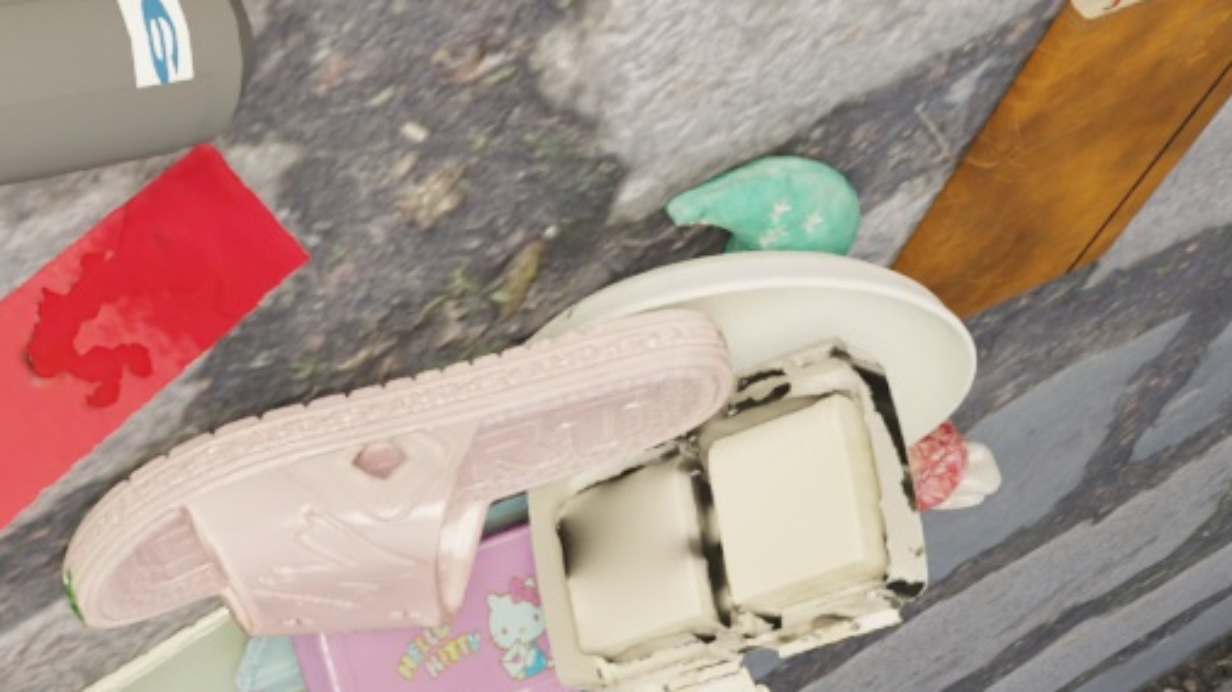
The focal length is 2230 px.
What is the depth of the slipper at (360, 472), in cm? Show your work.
Edge pixels: (64, 565), (736, 383)
Actual size across the view ≈ 23.3 cm
Size in pixels = √((736 - 64)² + (565 - 383)²) = 696 px
Distance = focal length · actual size / size in pixels = 2230 · 23.3 / 696 = 74.7 cm
